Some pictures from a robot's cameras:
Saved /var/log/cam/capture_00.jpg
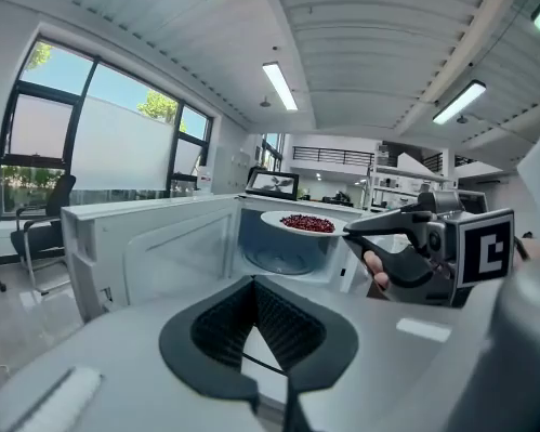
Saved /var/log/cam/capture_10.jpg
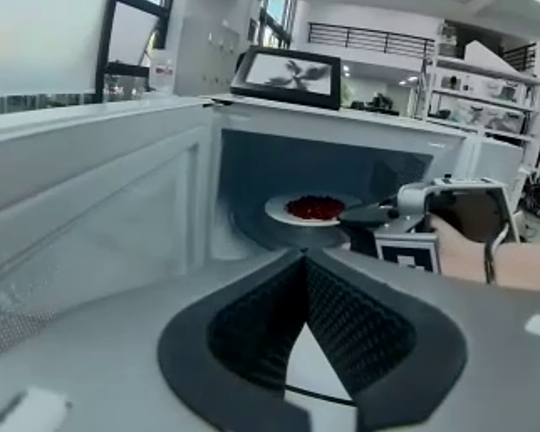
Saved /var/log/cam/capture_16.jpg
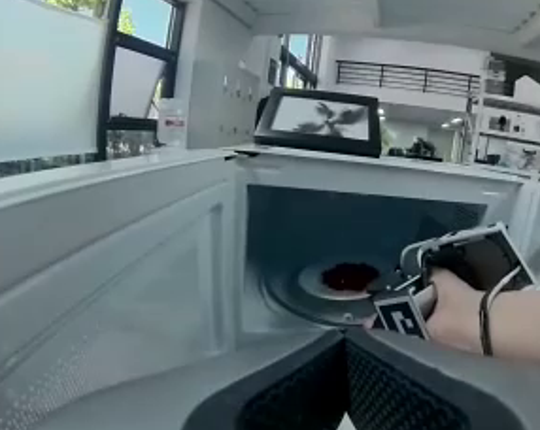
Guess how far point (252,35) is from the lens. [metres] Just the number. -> 4.02
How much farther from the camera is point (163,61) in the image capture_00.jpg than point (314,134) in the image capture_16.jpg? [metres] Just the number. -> 1.13
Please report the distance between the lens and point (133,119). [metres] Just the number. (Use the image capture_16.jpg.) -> 2.94
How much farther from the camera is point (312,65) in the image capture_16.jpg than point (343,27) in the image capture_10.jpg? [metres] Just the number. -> 1.56
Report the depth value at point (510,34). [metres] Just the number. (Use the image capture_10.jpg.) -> 2.07
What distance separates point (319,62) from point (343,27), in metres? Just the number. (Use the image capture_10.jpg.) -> 5.22
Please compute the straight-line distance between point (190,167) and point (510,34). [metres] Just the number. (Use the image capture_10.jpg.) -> 4.80
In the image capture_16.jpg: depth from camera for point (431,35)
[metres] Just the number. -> 2.96
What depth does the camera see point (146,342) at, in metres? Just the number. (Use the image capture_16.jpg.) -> 0.15
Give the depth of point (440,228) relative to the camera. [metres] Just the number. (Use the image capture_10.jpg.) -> 0.20
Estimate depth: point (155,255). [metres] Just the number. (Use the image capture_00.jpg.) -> 0.14
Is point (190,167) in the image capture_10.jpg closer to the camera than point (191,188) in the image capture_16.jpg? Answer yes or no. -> no
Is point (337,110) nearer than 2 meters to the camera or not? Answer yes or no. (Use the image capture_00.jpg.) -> no
